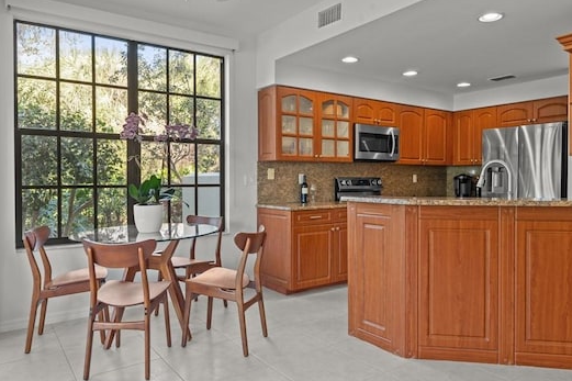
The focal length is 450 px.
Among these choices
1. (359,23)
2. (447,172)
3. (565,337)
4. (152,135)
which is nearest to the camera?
(565,337)

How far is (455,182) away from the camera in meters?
6.35

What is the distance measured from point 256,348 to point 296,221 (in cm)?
162

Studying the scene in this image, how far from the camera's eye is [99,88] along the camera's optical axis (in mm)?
3920

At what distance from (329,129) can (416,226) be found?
2.52 metres

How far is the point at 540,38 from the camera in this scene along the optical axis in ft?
12.3

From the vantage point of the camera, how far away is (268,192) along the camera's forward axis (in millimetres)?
4919

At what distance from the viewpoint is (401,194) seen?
6265 millimetres

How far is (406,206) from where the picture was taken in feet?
9.10

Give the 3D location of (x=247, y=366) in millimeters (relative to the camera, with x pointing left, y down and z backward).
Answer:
(231, 1058, -2703)

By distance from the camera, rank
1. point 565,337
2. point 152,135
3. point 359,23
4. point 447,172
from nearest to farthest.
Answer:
point 565,337, point 359,23, point 152,135, point 447,172

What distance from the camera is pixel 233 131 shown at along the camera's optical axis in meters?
4.65

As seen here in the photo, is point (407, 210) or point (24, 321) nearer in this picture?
point (407, 210)

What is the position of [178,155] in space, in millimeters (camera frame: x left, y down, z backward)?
(1049, -344, -4364)

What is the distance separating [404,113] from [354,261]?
3.18 metres

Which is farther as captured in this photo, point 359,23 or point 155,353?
point 359,23

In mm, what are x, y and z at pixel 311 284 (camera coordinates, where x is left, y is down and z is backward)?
(-255, 947, -4482)

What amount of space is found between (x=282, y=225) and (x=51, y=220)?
6.74ft

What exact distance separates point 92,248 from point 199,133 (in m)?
2.20

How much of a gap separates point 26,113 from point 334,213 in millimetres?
2911

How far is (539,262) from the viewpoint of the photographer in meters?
2.62

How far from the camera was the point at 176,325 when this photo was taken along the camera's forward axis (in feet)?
11.3

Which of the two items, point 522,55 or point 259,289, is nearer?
point 259,289
